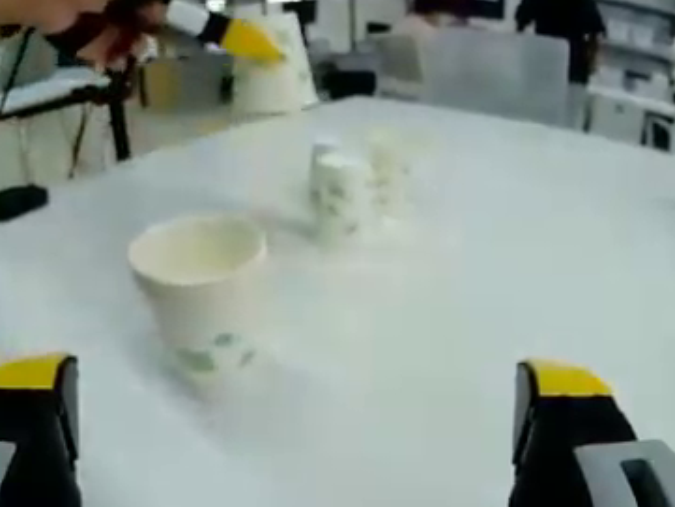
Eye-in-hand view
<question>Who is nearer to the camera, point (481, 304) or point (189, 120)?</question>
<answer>point (481, 304)</answer>
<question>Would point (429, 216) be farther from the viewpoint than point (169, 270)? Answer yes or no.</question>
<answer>yes</answer>
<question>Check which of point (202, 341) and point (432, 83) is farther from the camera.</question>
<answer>point (432, 83)</answer>
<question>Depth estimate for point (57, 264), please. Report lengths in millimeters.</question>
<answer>around 328 millimeters</answer>
